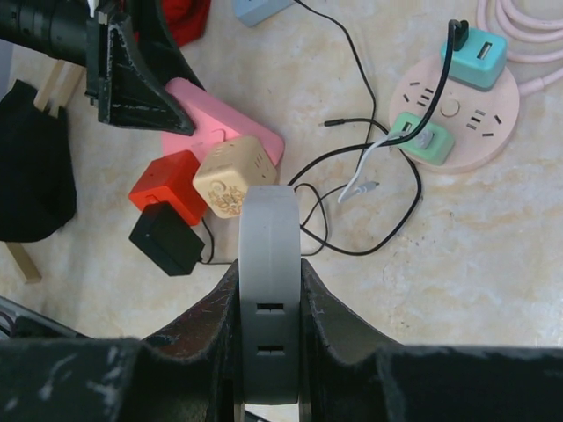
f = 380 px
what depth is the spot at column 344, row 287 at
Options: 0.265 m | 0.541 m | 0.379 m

0.379 m

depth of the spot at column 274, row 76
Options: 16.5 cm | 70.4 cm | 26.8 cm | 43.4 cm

43.4 cm

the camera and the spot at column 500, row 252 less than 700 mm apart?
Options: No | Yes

Yes

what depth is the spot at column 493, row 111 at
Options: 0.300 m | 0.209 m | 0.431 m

0.300 m

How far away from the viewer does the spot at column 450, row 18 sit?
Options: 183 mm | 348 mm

348 mm

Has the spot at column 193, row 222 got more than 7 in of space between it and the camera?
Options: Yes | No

Yes

